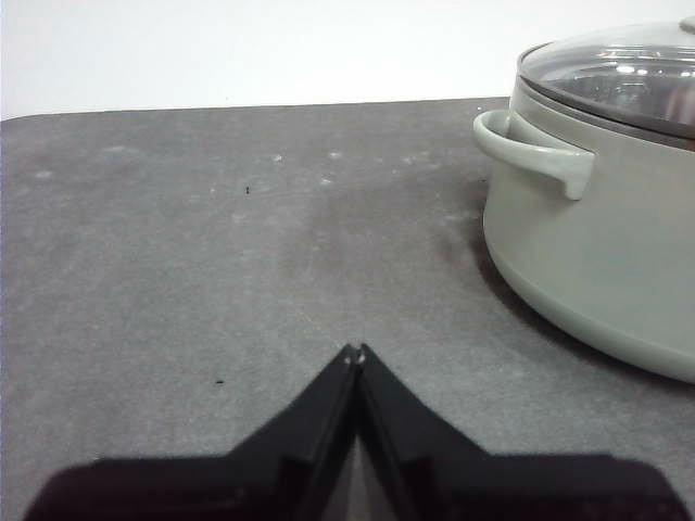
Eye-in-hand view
Tell me the distance from the camera to the spot at pixel (50,466).

Somewhere near 237 millimetres.

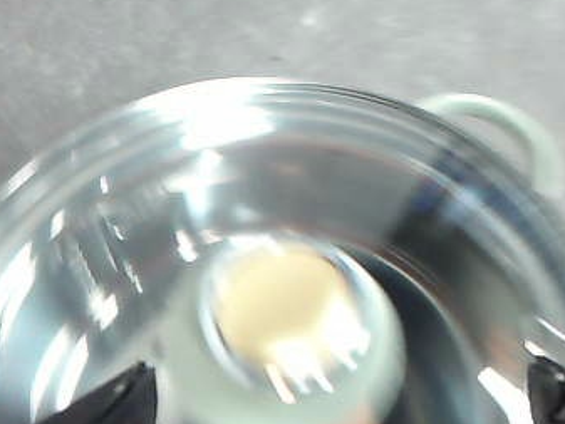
Tell me the distance from the camera to the spot at pixel (220,41).

Somewhere near 496 millimetres.

